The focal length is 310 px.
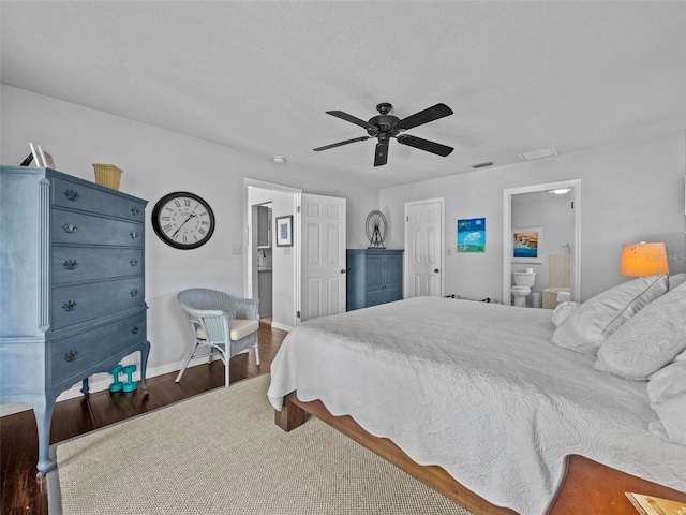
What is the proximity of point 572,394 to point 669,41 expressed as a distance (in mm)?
2129

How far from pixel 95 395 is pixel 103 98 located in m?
2.49

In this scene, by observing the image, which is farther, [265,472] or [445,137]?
[445,137]

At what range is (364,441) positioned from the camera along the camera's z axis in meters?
1.64

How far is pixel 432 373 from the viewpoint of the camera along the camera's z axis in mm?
1371

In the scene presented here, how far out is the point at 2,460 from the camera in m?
1.79

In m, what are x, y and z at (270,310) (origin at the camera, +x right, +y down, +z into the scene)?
(-1.40, 1.03, 5.92)

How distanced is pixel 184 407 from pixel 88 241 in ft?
4.60

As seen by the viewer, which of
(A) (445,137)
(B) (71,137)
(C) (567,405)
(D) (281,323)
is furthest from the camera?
(D) (281,323)

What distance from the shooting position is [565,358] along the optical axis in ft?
4.61

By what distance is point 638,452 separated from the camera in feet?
2.93

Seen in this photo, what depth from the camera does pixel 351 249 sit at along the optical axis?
500cm

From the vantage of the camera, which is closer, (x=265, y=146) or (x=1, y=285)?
(x=1, y=285)

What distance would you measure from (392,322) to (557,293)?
4335 mm

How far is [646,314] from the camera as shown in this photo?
3.98 ft

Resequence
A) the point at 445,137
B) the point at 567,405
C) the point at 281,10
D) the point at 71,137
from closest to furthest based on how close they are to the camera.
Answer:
the point at 567,405 → the point at 281,10 → the point at 71,137 → the point at 445,137

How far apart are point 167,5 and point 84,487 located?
8.22 feet

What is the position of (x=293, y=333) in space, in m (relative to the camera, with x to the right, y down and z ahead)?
(-0.33, 0.50, 2.04)

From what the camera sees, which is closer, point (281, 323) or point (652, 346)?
point (652, 346)

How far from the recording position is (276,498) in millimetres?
1497

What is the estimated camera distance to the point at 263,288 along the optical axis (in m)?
5.86

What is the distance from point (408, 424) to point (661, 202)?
3815 millimetres

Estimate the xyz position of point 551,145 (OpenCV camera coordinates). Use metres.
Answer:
(2.38, -1.28, 3.49)
